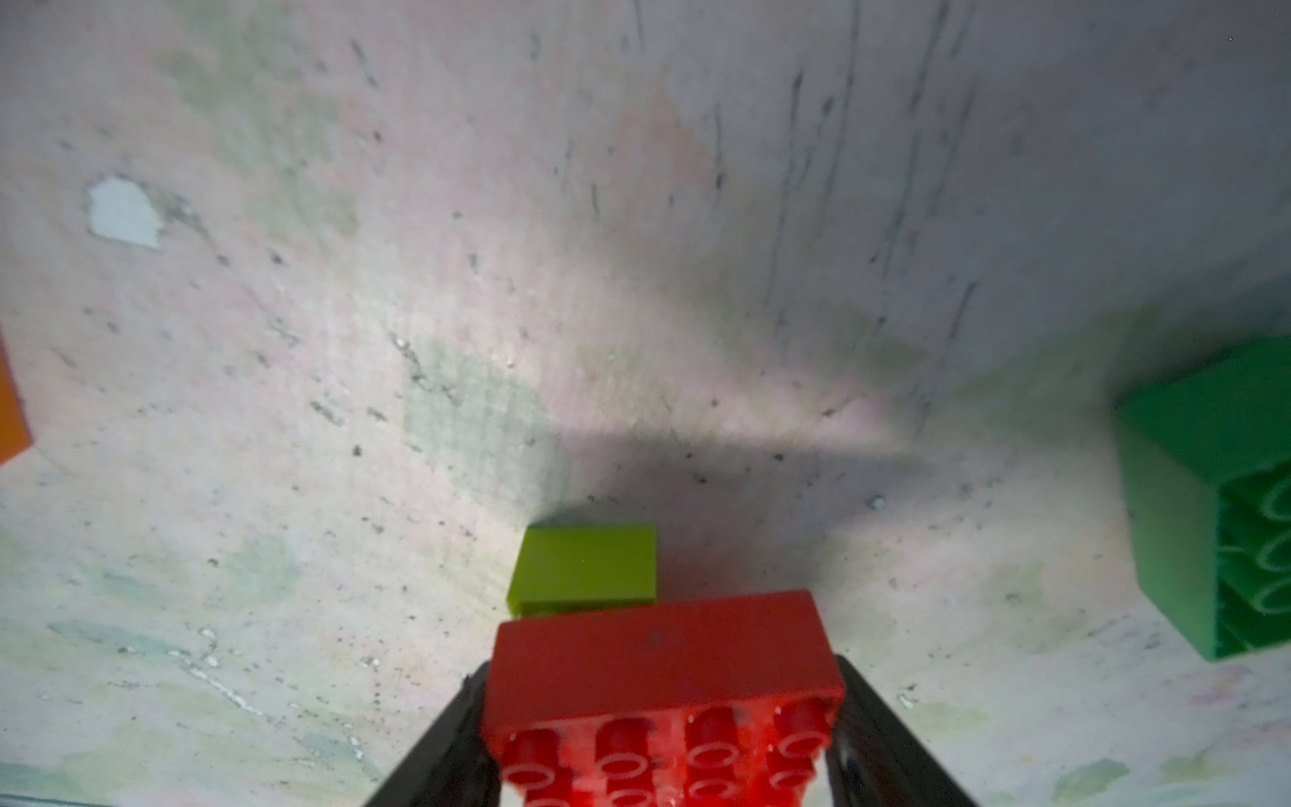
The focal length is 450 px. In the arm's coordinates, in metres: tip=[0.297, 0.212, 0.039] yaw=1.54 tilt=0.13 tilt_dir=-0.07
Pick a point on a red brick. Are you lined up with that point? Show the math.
Red brick: pixel (664, 649)
Going straight down, the gripper lands at: (655, 676)
Offset right in the image ~ 0.001 m
Offset up in the image ~ 0.019 m
Image right, in the arm's axes = (cos(yaw), sin(yaw)) = (cos(1.54), sin(1.54)) = (0.031, 1.000)
Image up, in the arm's axes = (-sin(yaw), cos(yaw)) = (-1.000, 0.031)
Move = offset right * image right + offset up * image up = 0.001 * (0.031, 1.000) + 0.019 * (-1.000, 0.031) = (-0.019, 0.002) m
Goal = tip + move = (0.297, 0.212) + (-0.019, 0.002) = (0.278, 0.214) m
Length of the move = sqrt((-0.019)**2 + 0.002**2) = 0.019 m
Lined up (within 0.02 m)? 0.019 < 0.02, so yes
